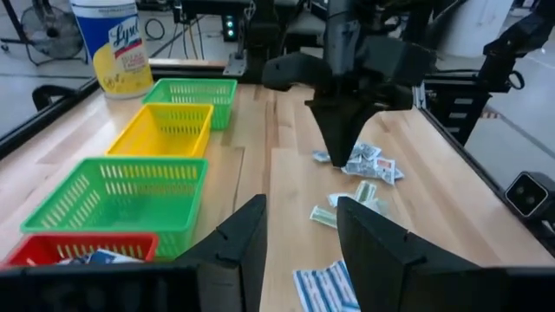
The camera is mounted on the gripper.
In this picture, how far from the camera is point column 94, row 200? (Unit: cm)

33.8

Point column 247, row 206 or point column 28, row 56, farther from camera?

point column 28, row 56

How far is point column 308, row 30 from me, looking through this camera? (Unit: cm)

93.9

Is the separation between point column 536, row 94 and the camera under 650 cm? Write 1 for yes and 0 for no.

1

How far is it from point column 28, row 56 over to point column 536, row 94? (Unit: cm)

583.6

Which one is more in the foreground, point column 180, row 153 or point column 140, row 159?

point column 140, row 159

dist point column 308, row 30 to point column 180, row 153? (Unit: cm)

69.7

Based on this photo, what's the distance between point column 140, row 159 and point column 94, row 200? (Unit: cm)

7.7

